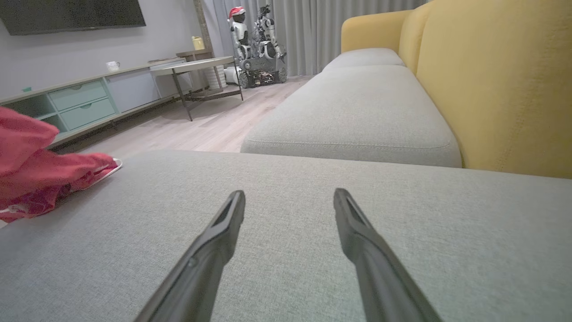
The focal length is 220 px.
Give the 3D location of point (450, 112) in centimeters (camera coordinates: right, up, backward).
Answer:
(46.2, 18.8, -61.0)

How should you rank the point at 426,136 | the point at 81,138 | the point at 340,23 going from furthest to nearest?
the point at 340,23 > the point at 81,138 > the point at 426,136

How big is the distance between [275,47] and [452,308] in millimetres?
3564

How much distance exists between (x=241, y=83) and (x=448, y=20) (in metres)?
2.94

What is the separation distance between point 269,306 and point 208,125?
74.70 inches

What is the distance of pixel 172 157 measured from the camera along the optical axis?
49.2 cm

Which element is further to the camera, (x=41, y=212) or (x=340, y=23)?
(x=340, y=23)

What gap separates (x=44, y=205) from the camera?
0.35 metres

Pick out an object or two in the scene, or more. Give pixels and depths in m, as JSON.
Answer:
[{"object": "garment", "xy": [40, 170], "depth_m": 0.326}]

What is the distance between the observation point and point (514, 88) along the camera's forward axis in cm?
35.0

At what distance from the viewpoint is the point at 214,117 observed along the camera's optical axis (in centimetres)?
206.2

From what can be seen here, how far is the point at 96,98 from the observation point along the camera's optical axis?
5.933 ft

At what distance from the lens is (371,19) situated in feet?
7.42

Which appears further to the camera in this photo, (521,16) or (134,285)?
(521,16)

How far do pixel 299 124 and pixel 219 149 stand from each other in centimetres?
96.4

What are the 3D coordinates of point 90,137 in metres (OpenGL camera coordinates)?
(-1.905, 0.405, -2.081)

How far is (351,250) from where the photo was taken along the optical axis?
0.08 meters

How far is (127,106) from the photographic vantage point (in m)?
2.05
